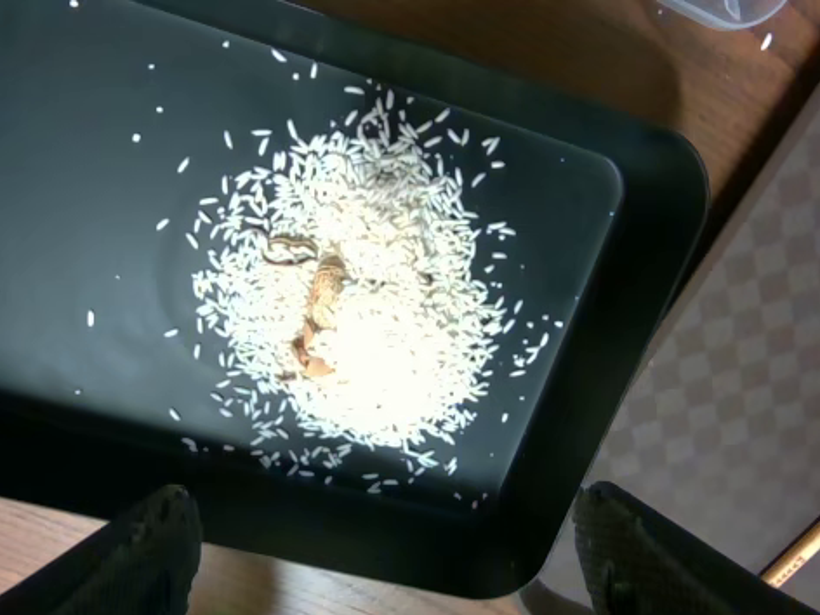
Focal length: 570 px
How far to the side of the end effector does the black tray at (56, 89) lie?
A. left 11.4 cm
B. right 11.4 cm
A

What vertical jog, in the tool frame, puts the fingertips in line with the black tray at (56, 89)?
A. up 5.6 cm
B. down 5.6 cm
A

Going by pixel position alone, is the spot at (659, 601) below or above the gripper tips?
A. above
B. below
B

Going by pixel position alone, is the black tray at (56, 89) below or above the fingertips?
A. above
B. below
A

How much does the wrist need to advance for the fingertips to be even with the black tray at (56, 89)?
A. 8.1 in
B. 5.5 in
B

